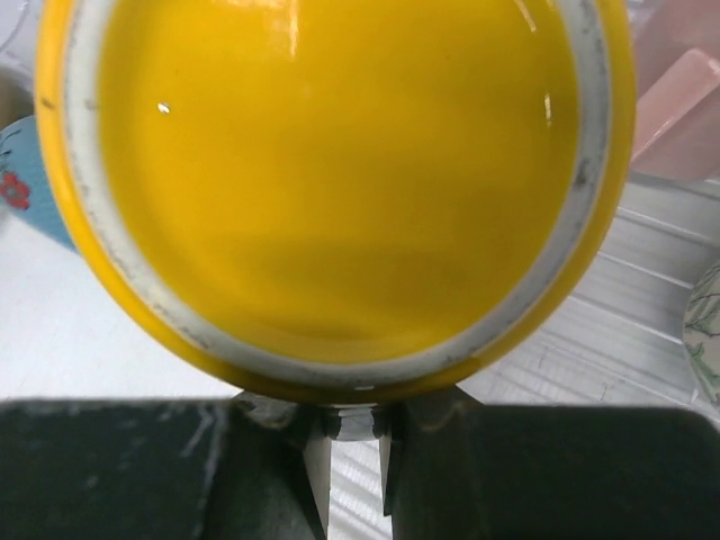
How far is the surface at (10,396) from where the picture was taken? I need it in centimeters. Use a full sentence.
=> The camera sees the surface at (10,396) at a depth of 36.7 centimeters.
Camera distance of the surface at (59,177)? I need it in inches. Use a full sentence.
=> Looking through the camera, the surface at (59,177) is about 2.8 inches away.
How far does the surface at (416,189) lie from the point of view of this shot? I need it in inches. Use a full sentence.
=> The camera sees the surface at (416,189) at a depth of 3.0 inches.
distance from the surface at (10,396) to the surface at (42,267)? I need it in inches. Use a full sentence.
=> The direct distance between the surface at (10,396) and the surface at (42,267) works out to 4.4 inches.
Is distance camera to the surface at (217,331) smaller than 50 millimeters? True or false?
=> False
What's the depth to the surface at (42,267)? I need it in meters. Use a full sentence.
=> From the lens, the surface at (42,267) is about 0.374 meters away.
